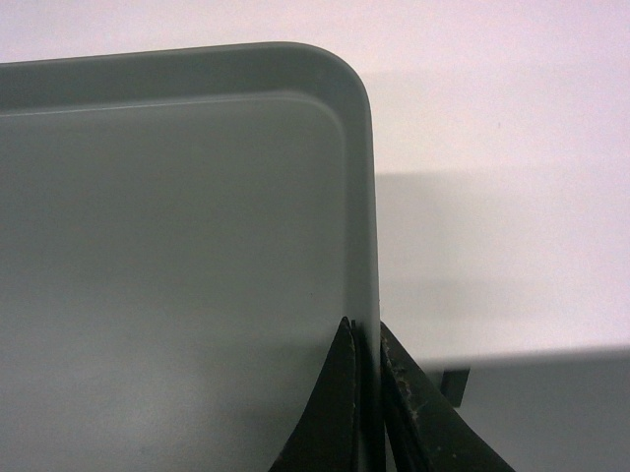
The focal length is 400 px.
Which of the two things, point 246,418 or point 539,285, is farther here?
point 539,285

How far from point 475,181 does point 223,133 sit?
0.159 meters

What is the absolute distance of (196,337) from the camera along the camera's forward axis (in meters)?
0.109

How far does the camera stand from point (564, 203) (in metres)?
0.225

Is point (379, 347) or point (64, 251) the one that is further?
point (64, 251)

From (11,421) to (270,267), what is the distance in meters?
0.079

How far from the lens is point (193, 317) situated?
11.2 cm

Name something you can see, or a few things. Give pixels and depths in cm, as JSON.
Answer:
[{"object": "tray", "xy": [178, 256], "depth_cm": 12.1}]

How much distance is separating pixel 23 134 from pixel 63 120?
0.015 meters

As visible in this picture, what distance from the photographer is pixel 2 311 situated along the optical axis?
116mm

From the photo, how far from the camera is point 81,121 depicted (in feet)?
0.490

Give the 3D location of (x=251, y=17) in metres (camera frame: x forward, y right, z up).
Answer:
(0.326, -0.059, 0.188)

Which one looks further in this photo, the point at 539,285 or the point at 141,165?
the point at 539,285

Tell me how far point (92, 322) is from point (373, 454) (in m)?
0.085

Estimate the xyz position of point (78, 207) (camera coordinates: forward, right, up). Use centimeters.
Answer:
(13.1, -8.1, 1.2)

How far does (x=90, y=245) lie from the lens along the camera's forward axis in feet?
0.406

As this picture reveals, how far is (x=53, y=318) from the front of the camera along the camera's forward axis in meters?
0.113

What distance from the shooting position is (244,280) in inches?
4.58
